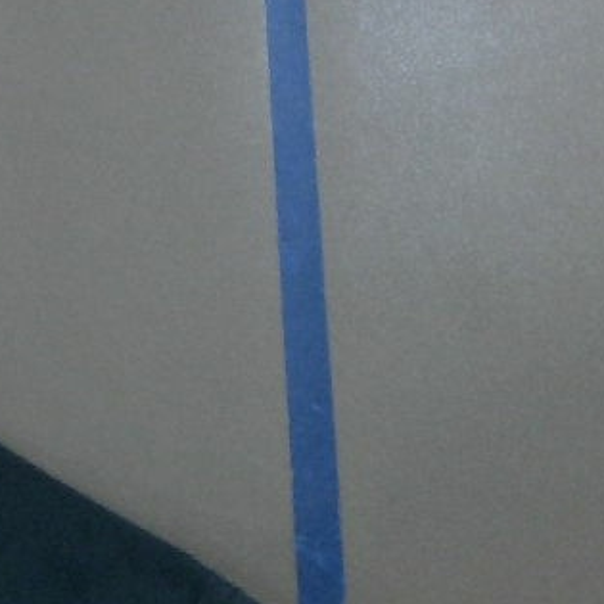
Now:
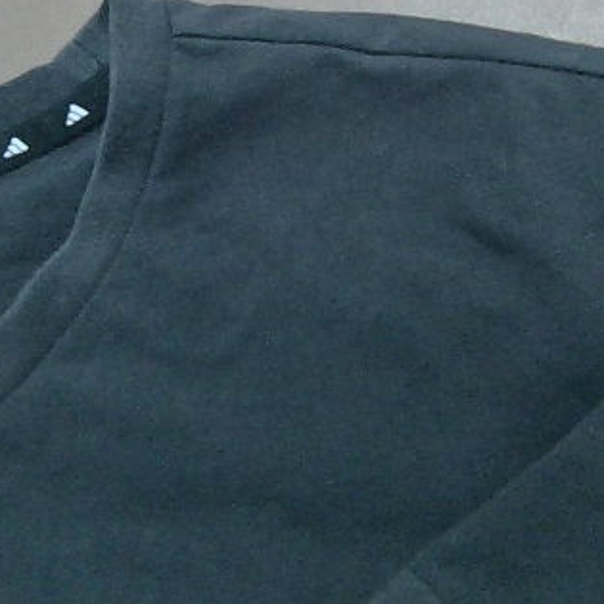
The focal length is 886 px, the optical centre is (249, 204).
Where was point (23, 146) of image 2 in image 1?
out of view
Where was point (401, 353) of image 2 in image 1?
out of view
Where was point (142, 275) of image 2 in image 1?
out of view
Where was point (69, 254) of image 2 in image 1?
out of view
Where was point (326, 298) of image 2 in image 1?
out of view
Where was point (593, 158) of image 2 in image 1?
out of view
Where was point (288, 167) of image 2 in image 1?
out of view
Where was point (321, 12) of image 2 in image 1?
out of view
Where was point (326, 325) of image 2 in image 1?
out of view
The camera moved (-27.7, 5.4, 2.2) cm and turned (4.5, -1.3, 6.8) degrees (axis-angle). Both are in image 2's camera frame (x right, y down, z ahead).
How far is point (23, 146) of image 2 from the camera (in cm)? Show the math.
Match in image 1: out of view, so can't triangulate
Depth ≈ 24.3 cm
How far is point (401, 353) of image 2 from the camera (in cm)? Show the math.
Match in image 1: out of view, so can't triangulate
Depth ≈ 20.6 cm
